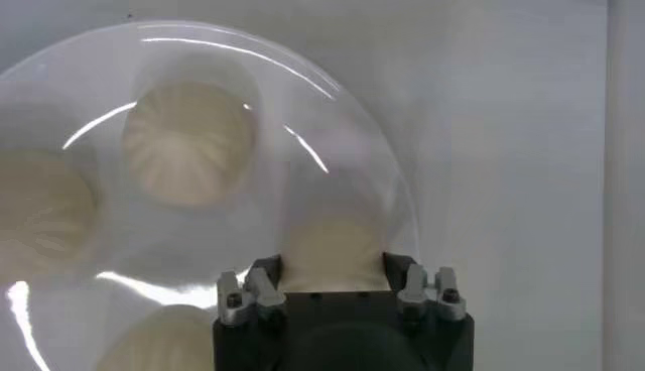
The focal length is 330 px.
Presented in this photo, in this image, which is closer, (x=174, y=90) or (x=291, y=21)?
(x=174, y=90)

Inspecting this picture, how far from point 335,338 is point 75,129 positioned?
21.4 centimetres

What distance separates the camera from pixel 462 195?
0.27 meters

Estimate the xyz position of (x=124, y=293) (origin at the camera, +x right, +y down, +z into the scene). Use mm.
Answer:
(-138, 70, 226)

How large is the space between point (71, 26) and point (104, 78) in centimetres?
5.6

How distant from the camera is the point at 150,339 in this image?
0.21 m

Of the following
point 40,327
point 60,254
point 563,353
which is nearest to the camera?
point 60,254

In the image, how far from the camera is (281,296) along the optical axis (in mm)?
150

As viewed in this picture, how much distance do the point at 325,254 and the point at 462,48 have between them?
7.85 inches

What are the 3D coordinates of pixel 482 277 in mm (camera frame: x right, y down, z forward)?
(126, 69, 265)

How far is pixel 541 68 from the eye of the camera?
0.913ft

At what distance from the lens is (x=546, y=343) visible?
10.67 inches

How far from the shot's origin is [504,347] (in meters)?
0.27

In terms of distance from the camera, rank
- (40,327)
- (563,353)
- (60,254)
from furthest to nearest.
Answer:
(563,353)
(40,327)
(60,254)

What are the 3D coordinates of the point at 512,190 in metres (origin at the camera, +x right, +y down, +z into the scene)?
(0.154, -0.001, 0.271)

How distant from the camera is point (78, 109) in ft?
0.70

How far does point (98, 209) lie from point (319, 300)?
0.554ft

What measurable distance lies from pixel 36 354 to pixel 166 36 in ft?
0.73

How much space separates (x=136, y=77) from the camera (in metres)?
0.22

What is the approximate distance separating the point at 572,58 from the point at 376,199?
0.22 metres

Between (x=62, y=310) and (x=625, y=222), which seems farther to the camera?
(x=625, y=222)

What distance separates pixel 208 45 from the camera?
220mm

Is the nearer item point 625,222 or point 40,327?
point 40,327
